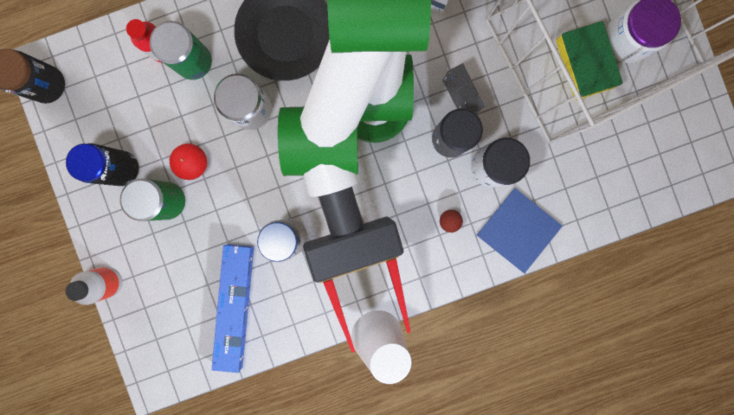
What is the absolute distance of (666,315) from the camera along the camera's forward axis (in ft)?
5.990

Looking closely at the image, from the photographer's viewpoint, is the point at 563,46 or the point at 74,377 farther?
the point at 74,377

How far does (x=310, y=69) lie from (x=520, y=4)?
1.252 feet

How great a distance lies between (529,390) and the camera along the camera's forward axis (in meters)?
1.825

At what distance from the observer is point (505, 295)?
5.991ft

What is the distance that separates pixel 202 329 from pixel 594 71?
796mm

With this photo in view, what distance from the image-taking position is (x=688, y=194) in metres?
1.023

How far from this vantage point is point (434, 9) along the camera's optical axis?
3.294ft

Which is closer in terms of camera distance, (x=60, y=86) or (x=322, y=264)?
(x=322, y=264)

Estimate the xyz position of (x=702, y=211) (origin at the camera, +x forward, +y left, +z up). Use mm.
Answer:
(1827, -1038, -12)

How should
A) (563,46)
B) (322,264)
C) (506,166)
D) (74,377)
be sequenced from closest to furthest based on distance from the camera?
(322,264) → (506,166) → (563,46) → (74,377)

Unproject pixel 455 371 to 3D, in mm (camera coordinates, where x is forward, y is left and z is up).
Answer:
(1825, -274, -507)

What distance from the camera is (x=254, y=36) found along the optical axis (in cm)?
101.6

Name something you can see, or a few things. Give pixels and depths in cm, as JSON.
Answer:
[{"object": "plate", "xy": [282, 36], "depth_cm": 101.9}, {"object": "can", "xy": [180, 50], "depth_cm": 90.1}]

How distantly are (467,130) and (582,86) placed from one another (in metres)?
0.239

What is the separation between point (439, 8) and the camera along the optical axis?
3.256 ft

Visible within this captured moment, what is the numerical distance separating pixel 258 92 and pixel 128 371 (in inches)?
20.99

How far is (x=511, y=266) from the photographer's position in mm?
1022
